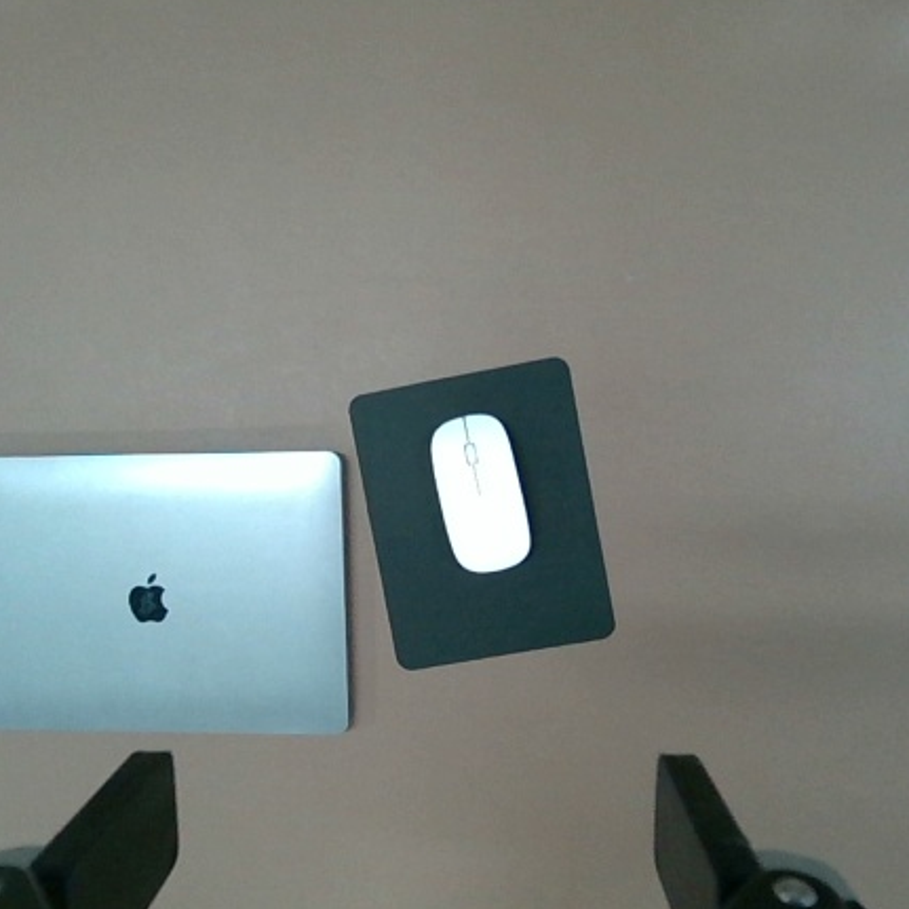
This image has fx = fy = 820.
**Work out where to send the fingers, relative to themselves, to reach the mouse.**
16 mm to the right, 35 mm up and 425 mm forward in the hand's frame.

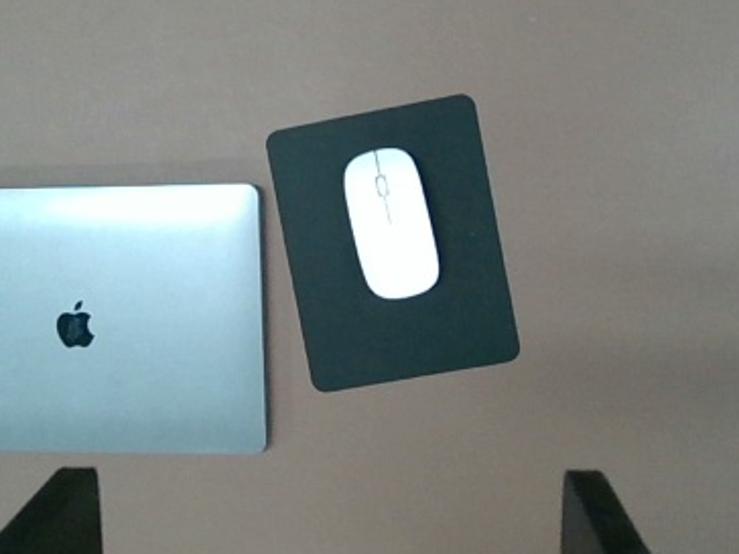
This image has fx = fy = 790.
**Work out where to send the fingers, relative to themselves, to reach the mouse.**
16 mm to the right, 23 mm up and 431 mm forward in the hand's frame.

